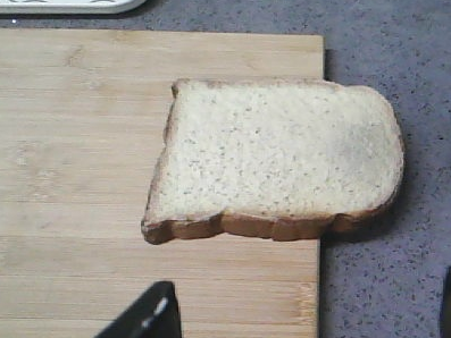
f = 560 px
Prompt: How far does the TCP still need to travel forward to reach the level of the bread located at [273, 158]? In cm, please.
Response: 19.4

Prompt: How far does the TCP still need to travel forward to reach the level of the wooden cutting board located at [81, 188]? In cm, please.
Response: 19.6

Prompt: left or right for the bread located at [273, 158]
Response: left

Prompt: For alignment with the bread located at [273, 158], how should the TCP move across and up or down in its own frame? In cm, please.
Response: left: 2.2; down: 3.6

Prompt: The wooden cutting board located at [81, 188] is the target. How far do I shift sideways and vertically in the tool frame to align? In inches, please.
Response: left: 5.2; down: 2.2

